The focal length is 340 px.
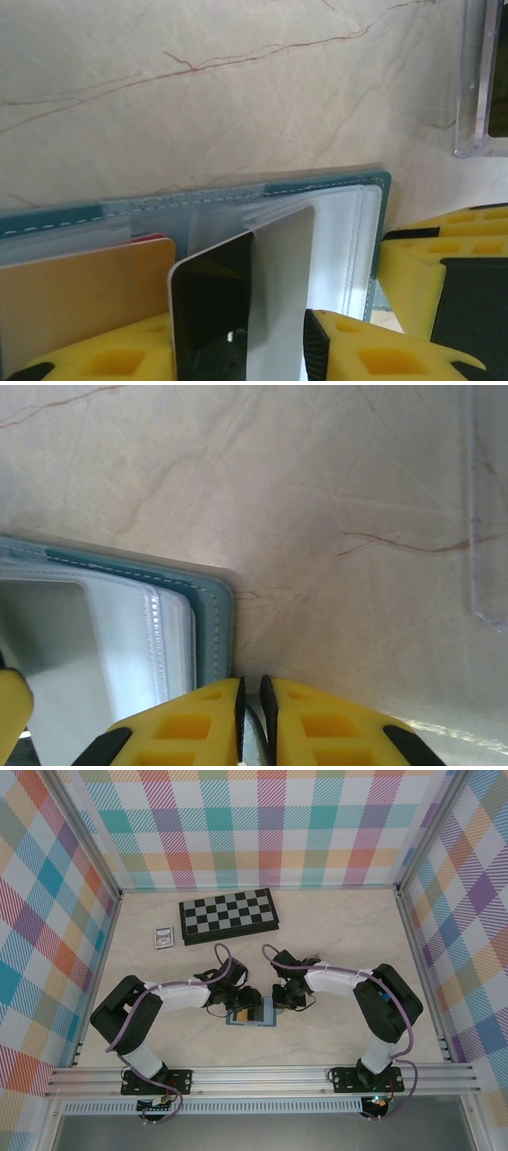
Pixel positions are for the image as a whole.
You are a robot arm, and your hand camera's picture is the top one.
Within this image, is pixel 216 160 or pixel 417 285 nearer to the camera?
pixel 216 160

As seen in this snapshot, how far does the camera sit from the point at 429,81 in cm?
13.3

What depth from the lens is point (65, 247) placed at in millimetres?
70

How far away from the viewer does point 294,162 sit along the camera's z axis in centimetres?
10.4

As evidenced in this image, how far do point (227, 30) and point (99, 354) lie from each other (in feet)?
0.249

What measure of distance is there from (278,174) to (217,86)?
0.104 feet

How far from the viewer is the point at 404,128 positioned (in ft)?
0.432

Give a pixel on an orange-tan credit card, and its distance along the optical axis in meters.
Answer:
[79,293], 0.070 meters

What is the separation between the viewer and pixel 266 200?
101mm

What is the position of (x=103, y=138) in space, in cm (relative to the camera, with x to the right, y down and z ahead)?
(-3.2, -1.1, 7.1)

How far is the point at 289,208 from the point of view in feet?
0.340

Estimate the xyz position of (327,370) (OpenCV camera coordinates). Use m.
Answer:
(0.015, 0.038, 0.071)

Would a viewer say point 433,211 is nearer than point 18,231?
No

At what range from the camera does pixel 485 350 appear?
0.323 ft

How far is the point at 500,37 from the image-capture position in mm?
139

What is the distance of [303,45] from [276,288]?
7.1 cm

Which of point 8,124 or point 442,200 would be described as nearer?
point 8,124

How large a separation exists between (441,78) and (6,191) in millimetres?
149
